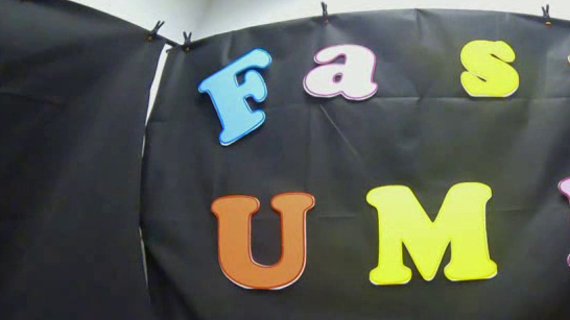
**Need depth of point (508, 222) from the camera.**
about 0.647 metres

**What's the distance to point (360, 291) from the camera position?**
about 0.706 metres

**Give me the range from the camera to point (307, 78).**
about 0.926 metres

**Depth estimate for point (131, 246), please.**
about 0.807 metres

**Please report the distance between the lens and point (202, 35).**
about 1.188 metres

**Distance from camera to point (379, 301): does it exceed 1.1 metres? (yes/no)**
no

